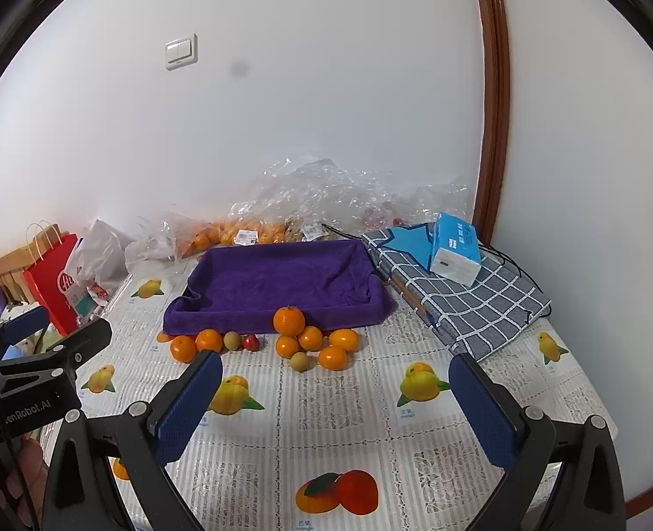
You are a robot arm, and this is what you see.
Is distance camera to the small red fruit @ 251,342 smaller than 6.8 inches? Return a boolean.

False

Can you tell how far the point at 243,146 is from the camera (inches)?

That's 23.5 inches.

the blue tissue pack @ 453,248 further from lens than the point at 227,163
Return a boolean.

False

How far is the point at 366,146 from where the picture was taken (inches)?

About 24.2 inches from the camera.

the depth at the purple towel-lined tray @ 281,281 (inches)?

19.4 inches, roughly.

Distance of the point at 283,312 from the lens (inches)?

The point at 283,312 sits about 13.6 inches away.

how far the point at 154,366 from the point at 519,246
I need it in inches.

About 32.7 inches, straight-line.

